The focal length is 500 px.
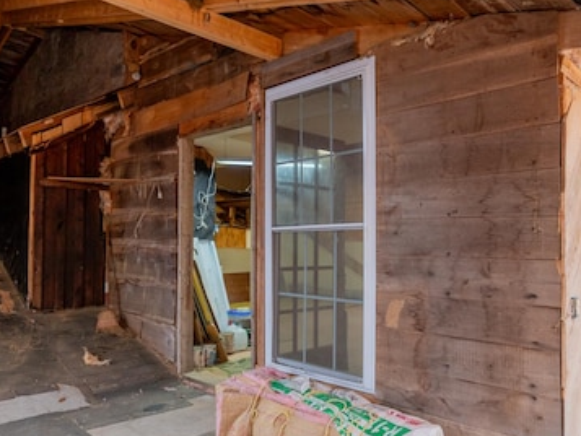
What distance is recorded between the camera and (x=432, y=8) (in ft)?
9.05

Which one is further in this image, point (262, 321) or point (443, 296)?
point (262, 321)

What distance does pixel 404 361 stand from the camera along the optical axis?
2.87 m

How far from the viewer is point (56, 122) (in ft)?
16.9

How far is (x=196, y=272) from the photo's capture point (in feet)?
17.2

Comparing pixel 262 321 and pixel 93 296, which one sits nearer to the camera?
pixel 262 321

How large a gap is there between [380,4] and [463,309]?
1738 mm

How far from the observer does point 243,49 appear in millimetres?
3536

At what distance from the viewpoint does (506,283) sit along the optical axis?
8.21 feet

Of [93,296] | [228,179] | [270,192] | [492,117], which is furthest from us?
[228,179]

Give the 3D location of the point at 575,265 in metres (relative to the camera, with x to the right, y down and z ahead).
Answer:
(1.38, 0.23, 2.46)

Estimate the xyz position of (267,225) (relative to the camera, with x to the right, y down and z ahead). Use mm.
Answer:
(-174, 57, 3791)

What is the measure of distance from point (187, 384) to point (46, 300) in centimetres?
193

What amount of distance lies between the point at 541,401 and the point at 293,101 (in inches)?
96.0

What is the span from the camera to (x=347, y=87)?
3.32 m

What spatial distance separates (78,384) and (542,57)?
4.03 meters

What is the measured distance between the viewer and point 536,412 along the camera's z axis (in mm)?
2390

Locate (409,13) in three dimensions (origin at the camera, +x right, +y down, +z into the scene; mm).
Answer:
(669, -1152, 2883)

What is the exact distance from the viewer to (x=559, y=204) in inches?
92.6

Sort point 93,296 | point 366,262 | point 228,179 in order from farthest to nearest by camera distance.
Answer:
point 228,179, point 93,296, point 366,262

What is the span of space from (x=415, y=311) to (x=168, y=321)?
2.64 meters

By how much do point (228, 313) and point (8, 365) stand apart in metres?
2.30

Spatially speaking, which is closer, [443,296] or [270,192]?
[443,296]
